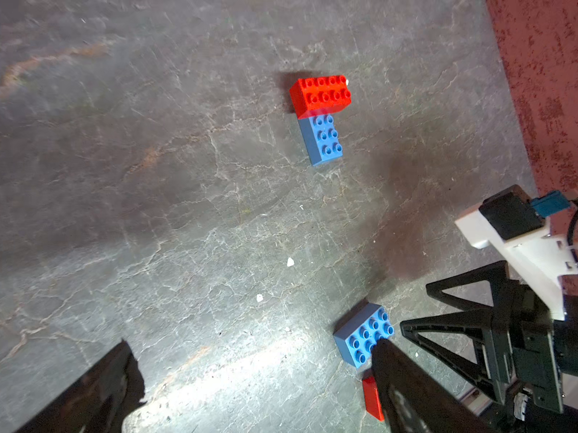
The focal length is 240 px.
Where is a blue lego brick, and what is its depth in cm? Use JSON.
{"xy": [367, 327], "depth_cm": 26.5}
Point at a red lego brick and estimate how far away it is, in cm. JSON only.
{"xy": [319, 95], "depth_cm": 25.5}
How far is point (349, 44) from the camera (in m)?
0.34
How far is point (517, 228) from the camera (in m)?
0.19
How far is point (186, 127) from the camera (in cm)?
23.7
